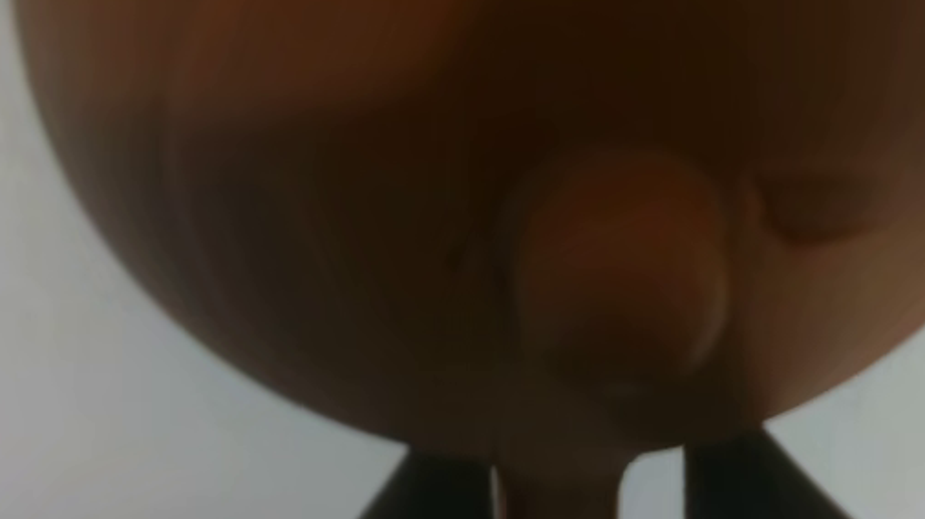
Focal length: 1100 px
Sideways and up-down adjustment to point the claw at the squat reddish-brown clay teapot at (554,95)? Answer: 3 mm to the left; 50 mm up.
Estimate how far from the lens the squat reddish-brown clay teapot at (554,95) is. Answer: Approx. 76 mm.
